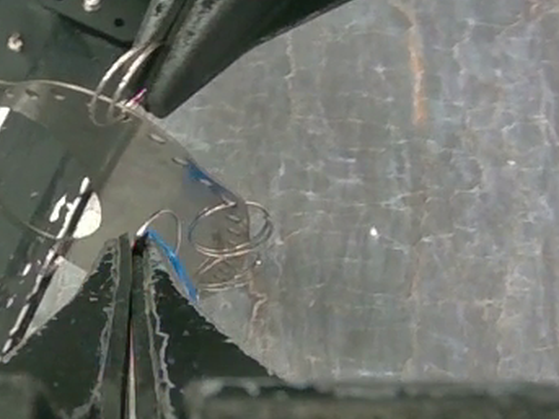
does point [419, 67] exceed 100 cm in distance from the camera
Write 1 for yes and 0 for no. 0
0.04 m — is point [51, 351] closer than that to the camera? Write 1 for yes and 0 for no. 0
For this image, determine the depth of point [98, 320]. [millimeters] Around 95 mm.
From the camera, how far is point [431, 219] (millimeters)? Around 449 mm.
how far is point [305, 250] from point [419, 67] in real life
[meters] Around 0.148 m.
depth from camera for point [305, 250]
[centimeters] Around 42.0 cm.
